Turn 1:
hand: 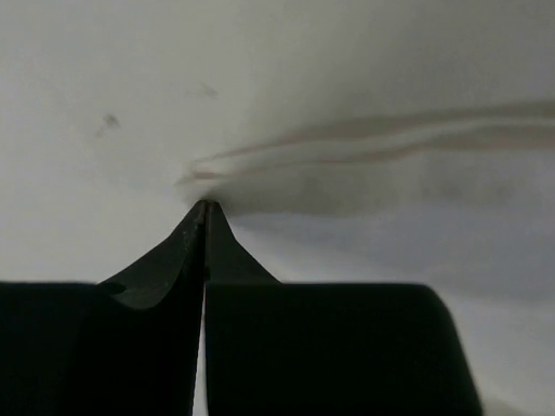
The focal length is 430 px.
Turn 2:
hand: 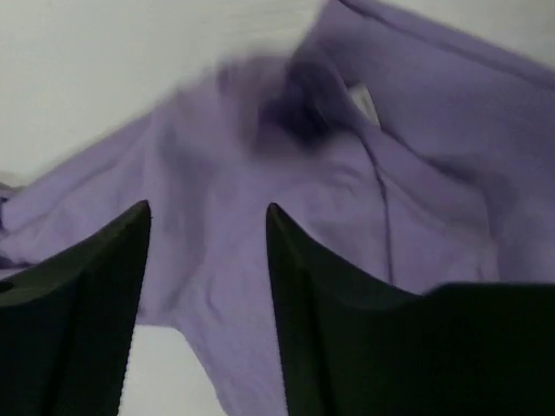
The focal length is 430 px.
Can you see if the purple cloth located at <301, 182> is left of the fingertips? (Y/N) N
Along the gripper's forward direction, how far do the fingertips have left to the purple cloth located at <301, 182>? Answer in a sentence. It's 72mm.
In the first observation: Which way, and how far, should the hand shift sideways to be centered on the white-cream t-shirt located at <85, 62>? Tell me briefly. 37mm to the left, approximately.
